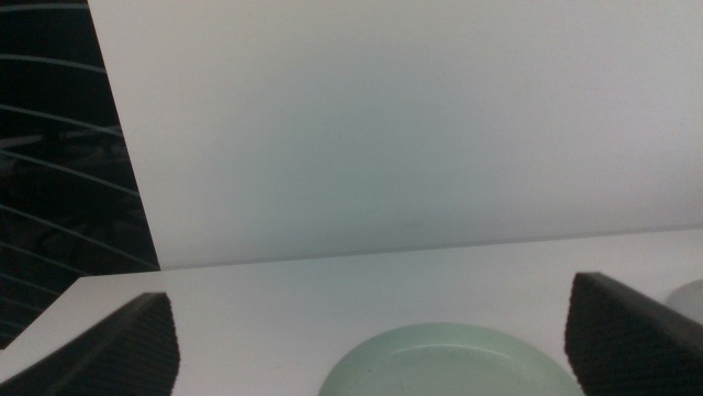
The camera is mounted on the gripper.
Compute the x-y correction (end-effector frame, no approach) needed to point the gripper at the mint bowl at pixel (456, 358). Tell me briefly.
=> About 8.1 cm to the right and 20.0 cm down.
